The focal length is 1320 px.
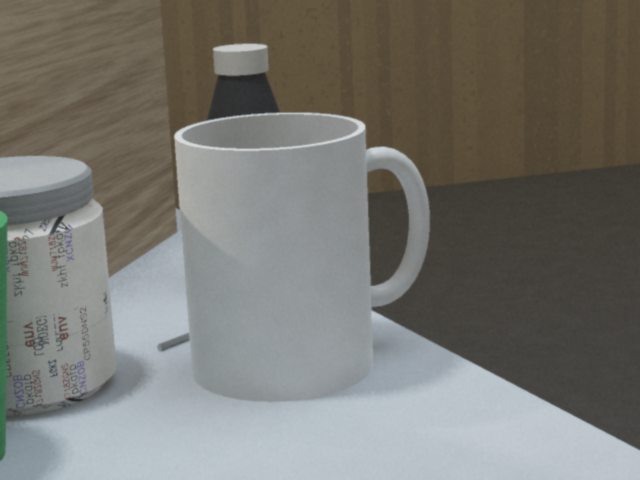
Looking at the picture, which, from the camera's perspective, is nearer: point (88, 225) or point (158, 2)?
point (88, 225)

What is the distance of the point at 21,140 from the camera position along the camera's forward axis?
0.671 metres

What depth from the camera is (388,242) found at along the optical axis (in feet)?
13.037

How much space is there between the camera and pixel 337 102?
4469 mm

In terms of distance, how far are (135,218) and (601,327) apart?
2514 millimetres

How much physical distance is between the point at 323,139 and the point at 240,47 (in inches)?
5.07

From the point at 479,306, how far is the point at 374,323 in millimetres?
2722

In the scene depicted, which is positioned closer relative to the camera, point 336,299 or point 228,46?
point 336,299

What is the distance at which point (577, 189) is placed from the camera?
4506mm

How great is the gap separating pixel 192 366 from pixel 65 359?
64 mm

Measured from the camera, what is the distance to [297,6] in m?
4.348

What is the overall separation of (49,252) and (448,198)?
3944 millimetres

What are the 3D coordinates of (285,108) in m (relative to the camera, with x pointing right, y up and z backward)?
(-0.116, 0.442, -4.425)

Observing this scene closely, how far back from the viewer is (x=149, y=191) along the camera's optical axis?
32.27 inches

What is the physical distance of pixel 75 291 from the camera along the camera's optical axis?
57.2 cm

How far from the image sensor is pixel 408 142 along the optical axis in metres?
4.576

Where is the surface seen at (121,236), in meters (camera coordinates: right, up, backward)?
(-0.118, 0.002, -0.785)

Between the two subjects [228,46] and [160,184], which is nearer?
[228,46]

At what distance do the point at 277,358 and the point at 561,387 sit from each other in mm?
2332

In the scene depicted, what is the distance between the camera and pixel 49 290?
0.563 m

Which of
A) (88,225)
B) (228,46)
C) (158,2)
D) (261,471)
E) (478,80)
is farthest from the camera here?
(478,80)

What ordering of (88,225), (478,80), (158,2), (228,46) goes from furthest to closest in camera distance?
(478,80)
(158,2)
(228,46)
(88,225)

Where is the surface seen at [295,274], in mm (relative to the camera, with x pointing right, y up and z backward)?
(-11, -15, -566)
